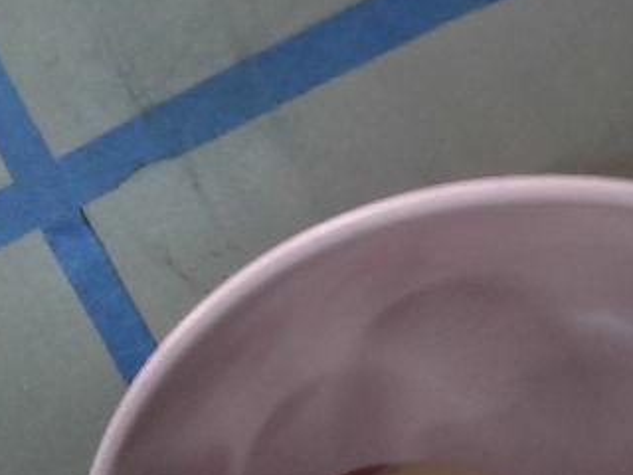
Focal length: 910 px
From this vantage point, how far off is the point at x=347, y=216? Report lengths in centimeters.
Around 11.0 cm.
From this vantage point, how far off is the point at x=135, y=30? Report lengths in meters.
0.169 m.
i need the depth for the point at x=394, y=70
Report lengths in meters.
0.155 m, roughly.
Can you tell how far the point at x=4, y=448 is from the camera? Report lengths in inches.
About 7.8 in from the camera.
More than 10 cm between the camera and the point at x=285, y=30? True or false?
True
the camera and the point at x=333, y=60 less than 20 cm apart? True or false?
True
